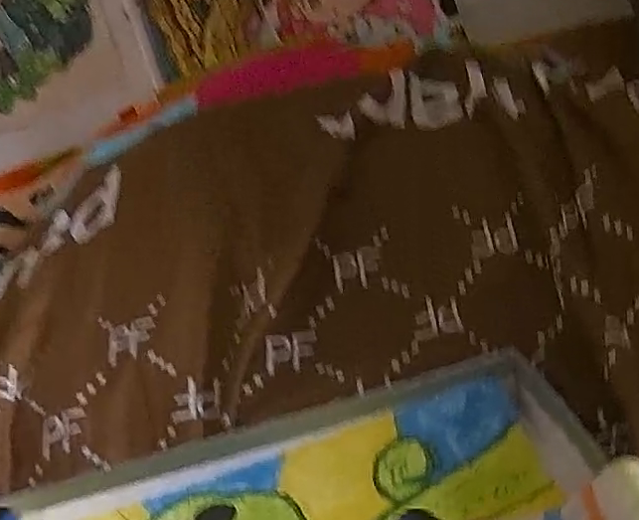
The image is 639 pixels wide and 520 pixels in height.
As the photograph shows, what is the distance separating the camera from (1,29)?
38.52 inches

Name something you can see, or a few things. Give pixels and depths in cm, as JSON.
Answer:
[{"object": "grey box", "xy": [560, 436], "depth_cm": 35.5}]

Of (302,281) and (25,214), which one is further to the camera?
(25,214)

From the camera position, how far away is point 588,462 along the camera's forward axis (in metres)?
0.326

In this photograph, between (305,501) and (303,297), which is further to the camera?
(303,297)

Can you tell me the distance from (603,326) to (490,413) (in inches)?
3.16

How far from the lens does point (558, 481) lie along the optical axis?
0.348 m

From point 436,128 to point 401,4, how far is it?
0.446m

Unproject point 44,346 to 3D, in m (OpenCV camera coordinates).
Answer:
(-0.201, 0.062, 0.512)

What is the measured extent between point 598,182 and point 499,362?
149 millimetres

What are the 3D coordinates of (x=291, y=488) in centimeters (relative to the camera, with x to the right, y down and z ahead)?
(-1.4, 12.6, 39.4)

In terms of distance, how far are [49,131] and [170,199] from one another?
0.539m

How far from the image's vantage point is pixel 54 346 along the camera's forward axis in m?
0.508

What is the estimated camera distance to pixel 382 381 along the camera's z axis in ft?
1.431

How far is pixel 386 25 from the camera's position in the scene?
0.947 m

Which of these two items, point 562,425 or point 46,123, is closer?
point 562,425

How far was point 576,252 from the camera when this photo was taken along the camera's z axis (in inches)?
16.77

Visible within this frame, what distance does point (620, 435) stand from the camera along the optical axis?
1.141 ft
